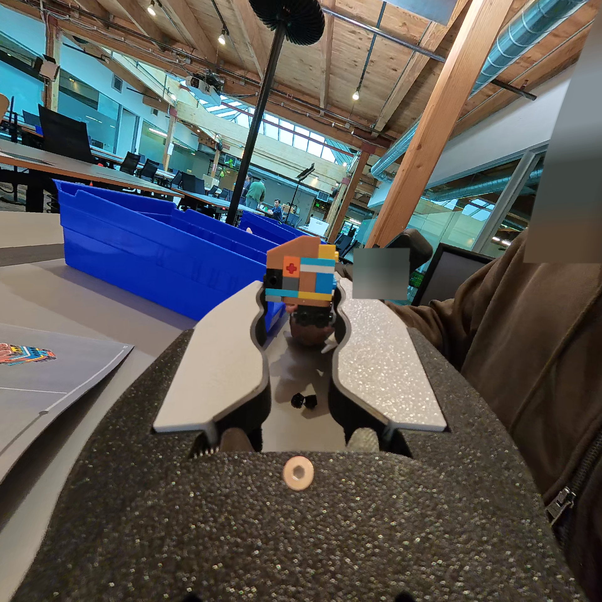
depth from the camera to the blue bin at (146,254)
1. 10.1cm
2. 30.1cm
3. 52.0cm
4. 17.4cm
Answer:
2
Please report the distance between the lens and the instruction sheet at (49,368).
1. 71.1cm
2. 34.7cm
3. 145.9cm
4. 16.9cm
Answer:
4
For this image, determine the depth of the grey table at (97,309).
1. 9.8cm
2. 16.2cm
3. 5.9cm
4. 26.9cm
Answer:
4
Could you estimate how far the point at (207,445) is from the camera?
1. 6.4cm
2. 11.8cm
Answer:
1
